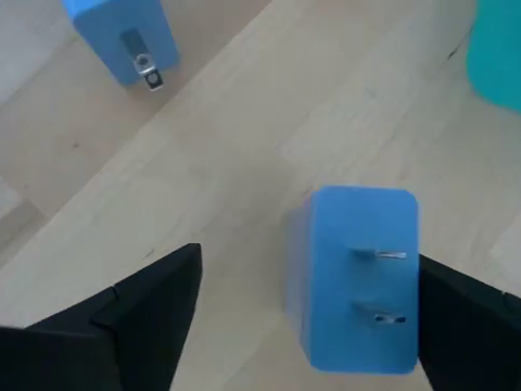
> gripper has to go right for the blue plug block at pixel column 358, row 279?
Yes.
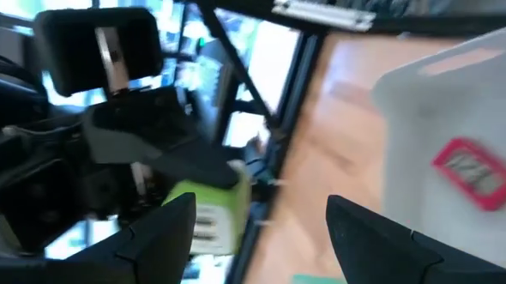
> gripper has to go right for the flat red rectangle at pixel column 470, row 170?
Yes.
